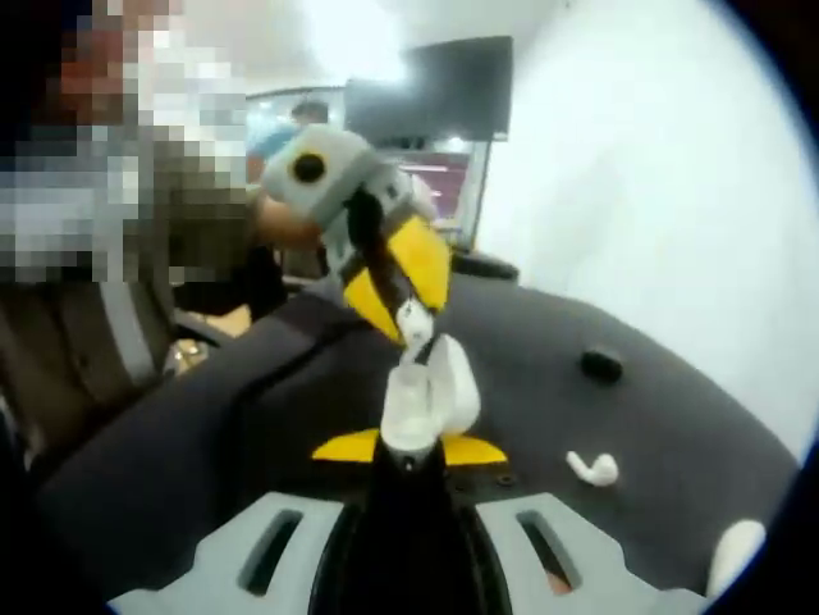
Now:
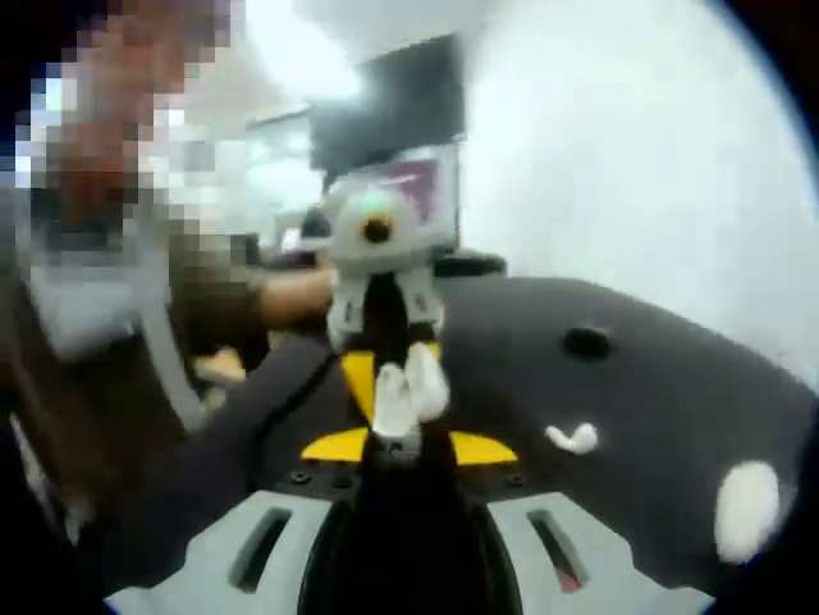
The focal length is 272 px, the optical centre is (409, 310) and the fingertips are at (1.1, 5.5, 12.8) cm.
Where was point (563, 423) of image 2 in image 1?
[582, 450]
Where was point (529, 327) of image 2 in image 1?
[540, 340]
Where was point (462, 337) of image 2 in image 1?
[473, 339]
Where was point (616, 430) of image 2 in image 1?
[630, 465]
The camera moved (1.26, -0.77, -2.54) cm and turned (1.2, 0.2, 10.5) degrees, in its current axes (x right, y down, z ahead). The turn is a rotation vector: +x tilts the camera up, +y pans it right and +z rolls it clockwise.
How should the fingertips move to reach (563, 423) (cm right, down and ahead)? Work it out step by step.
In image 1: (582, 450)
Lens distortion: too large to triangulate
Depth by eye ≈ 14.5 cm
Right of the camera ≈ 10.0 cm
Down from the camera ≈ 7.4 cm
From the fingertips = (right, down, depth) - fingertips = (10.0, 7.4, 14.5) - (1.1, 5.5, 12.8) = (8.9, 1.9, 1.7) cm
Is that point where the fingertips would close? no
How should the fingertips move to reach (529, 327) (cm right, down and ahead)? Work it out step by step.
In image 1: (540, 340)
Lens distortion: too large to triangulate
Depth by eye ≈ 33.4 cm
Right of the camera ≈ 15.8 cm
Down from the camera ≈ 2.3 cm
From the fingertips = (right, down, depth) - fingertips = (15.8, 2.3, 33.4) - (1.1, 5.5, 12.8) = (14.7, -3.2, 20.6) cm
Is that point where the fingertips would close? no
